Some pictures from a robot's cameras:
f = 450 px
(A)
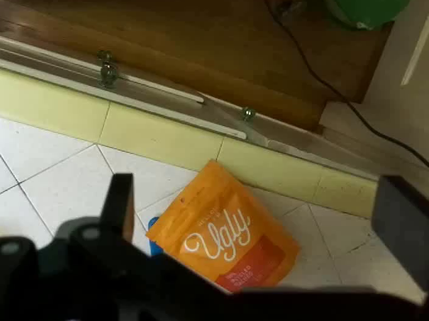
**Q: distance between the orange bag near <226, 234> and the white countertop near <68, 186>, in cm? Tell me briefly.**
About 21.0 centimeters.

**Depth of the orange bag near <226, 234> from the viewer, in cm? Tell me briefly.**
56.4 centimeters or so.

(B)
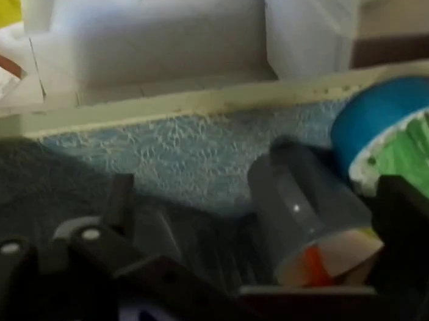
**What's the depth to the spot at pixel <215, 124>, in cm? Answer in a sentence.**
It's roughly 34.5 centimeters from the lens.

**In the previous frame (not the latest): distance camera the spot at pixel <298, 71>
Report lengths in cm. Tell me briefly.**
Close to 153.4 centimeters.

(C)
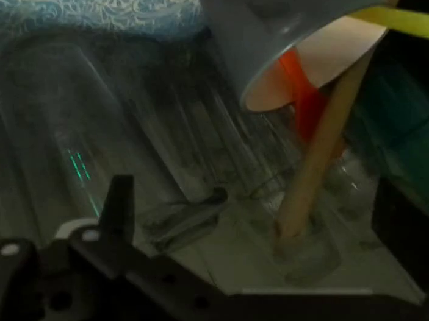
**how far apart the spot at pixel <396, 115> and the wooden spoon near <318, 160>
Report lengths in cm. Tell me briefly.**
Approximately 19.8 centimeters.

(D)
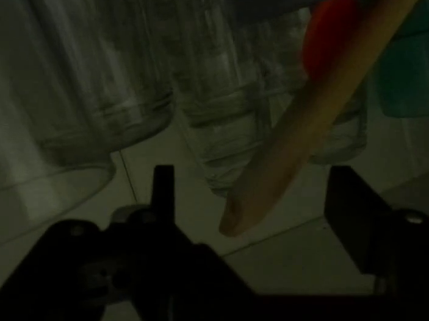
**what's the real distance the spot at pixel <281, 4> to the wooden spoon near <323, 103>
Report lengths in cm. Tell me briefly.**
7.1 centimeters or so.

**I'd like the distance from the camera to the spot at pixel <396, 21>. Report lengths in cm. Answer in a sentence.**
I'd say 18.3 centimeters.

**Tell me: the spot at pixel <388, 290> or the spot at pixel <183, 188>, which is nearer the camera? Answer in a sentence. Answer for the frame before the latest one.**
The closer one is the spot at pixel <183, 188>.

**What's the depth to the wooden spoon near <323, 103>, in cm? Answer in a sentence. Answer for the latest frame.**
I'd say 17.8 centimeters.

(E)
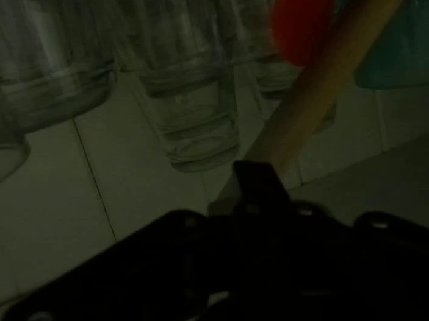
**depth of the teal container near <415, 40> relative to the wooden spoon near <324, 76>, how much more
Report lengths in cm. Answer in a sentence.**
The teal container near <415, 40> is farther by 12.6 centimeters.

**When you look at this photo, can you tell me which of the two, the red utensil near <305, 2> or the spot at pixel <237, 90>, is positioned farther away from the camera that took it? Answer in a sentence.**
The more distant is the spot at pixel <237, 90>.

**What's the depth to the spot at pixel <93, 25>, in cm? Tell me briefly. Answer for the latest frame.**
18.2 centimeters, roughly.

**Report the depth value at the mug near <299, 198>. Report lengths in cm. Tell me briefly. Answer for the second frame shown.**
Close to 35.6 centimeters.

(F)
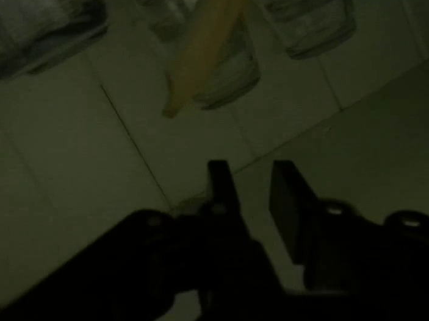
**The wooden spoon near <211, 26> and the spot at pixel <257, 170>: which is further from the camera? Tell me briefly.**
Probably the spot at pixel <257, 170>.

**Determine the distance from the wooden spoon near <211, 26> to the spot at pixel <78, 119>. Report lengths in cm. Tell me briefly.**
Around 20.1 centimeters, point to point.

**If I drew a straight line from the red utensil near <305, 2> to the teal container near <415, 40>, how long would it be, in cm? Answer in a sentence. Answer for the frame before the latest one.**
I'd say 18.1 centimeters.

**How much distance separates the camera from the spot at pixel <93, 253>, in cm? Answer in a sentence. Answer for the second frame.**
It's 10.6 centimeters away.

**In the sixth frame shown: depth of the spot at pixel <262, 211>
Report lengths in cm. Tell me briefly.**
Maybe 31.0 centimeters.

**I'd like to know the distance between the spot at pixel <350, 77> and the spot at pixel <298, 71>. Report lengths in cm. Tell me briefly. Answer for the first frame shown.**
Roughly 18.6 centimeters.

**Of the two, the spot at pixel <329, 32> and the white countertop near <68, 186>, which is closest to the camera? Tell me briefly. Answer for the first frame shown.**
The white countertop near <68, 186>, by the look of it.

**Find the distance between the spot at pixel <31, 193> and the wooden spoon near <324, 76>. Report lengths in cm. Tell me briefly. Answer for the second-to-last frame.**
Around 22.9 centimeters.

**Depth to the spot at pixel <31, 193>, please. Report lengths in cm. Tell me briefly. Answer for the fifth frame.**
Maybe 31.3 centimeters.

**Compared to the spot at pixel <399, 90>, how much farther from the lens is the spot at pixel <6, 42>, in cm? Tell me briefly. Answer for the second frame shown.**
Close to 26.9 centimeters.

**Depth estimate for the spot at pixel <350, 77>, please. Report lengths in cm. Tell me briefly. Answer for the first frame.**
Close to 158.0 centimeters.

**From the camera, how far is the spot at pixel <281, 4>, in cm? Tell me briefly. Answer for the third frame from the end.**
11.4 centimeters or so.

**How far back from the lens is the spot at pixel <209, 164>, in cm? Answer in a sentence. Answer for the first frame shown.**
That's 58.0 centimeters.

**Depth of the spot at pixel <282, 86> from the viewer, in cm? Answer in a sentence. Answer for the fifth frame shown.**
It's roughly 31.0 centimeters from the lens.

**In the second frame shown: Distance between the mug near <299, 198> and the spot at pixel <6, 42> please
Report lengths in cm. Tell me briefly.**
Around 49.3 centimeters, point to point.

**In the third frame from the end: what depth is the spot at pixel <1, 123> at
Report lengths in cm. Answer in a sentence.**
I'd say 15.5 centimeters.

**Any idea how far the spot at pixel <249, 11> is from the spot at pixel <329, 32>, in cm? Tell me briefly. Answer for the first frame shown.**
approx 28.4 centimeters

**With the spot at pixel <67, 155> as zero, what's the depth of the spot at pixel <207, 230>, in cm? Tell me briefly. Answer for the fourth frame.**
by 19.9 centimeters

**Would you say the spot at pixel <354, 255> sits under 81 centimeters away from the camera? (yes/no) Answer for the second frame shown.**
Yes

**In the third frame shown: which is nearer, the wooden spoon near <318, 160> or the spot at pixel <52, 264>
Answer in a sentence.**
The spot at pixel <52, 264> is in front.

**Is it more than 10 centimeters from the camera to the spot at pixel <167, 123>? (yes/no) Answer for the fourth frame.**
Yes

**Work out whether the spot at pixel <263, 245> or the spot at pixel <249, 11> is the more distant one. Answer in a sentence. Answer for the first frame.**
The spot at pixel <249, 11> is further away.

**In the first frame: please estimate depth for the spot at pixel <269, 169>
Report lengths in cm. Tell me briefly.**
Somewhere near 62.1 centimeters.

